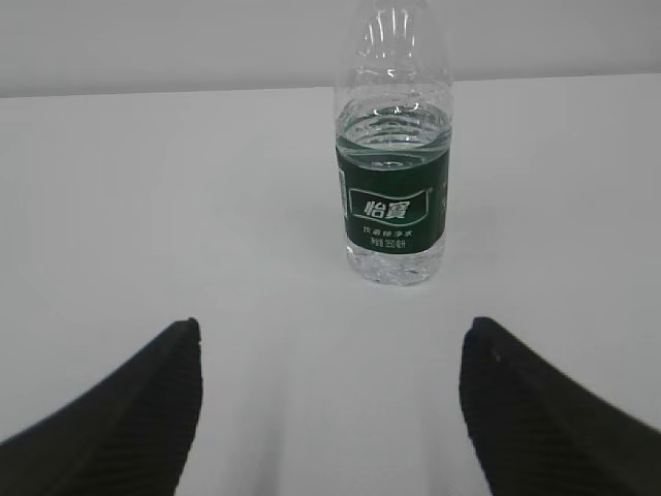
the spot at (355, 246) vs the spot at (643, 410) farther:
The spot at (355, 246)
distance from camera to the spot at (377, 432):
22.8 cm
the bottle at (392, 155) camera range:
24.3 cm
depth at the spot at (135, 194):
38.6 cm
